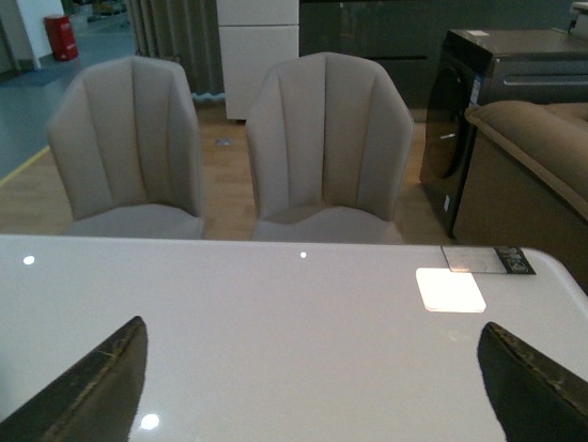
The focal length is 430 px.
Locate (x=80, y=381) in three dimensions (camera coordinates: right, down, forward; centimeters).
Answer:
(-3.8, 2.9, 7.3)

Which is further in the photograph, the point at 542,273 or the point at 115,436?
the point at 542,273

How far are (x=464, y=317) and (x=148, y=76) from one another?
1047mm

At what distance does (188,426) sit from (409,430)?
0.789 ft

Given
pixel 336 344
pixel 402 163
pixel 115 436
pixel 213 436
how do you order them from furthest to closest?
pixel 402 163 → pixel 336 344 → pixel 213 436 → pixel 115 436

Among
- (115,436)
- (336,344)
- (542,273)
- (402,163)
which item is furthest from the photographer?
(402,163)

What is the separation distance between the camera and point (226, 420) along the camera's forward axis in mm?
457

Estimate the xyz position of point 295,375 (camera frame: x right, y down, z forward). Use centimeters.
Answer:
(0.2, 19.1, 51.9)

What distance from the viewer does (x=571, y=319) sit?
621 millimetres

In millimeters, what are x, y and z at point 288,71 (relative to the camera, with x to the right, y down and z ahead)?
(-17, -411, 1187)

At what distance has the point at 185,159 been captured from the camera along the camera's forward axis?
1287 mm

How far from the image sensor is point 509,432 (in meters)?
0.090

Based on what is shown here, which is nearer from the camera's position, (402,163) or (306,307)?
(306,307)

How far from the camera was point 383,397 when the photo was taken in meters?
0.495

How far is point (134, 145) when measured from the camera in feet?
4.283

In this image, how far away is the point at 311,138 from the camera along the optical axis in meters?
1.258

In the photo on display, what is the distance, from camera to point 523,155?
4.645 ft

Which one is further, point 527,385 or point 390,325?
point 390,325

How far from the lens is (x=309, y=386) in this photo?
0.505 m

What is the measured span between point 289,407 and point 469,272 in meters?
0.398

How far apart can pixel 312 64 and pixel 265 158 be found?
0.288m

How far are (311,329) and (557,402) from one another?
53.2 centimetres

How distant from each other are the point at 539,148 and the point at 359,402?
1192 millimetres
